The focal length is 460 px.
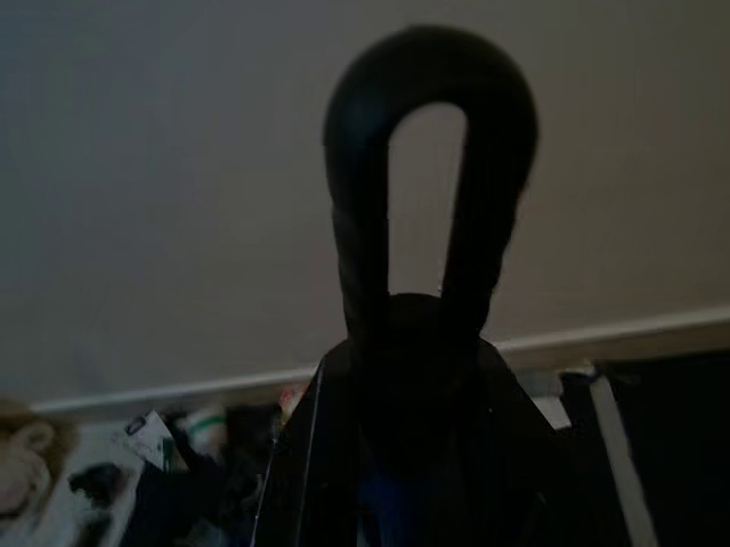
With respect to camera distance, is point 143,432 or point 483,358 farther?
point 143,432

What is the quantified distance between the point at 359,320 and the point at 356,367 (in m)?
0.01

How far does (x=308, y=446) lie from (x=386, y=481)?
0.03 m

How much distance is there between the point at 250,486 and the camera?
2.761ft

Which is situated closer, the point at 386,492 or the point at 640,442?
the point at 386,492

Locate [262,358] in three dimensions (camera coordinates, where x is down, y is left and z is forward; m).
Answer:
(0.175, 0.192, 0.886)

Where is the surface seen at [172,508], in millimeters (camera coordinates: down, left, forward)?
(458, 359, 868)

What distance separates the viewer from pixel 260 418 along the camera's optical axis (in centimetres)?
92.9

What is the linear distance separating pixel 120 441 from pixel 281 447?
1.15m

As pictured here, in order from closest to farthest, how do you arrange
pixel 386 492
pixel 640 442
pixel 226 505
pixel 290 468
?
pixel 290 468 < pixel 386 492 < pixel 640 442 < pixel 226 505

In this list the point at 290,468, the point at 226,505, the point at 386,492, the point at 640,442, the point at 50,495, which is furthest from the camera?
the point at 50,495

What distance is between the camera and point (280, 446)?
7.0 cm

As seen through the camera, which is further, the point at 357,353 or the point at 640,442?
the point at 640,442

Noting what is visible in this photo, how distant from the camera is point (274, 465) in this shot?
68mm

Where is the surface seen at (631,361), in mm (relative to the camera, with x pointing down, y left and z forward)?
(163, -460, 784)

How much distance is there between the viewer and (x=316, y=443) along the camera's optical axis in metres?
0.07

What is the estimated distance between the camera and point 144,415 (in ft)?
3.38

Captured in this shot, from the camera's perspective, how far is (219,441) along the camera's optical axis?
0.91 metres

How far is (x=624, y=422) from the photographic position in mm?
723

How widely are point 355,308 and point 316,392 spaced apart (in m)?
0.02

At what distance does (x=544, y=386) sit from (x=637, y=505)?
0.21 m

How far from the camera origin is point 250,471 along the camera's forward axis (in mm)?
854

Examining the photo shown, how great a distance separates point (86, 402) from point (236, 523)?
1.617 ft
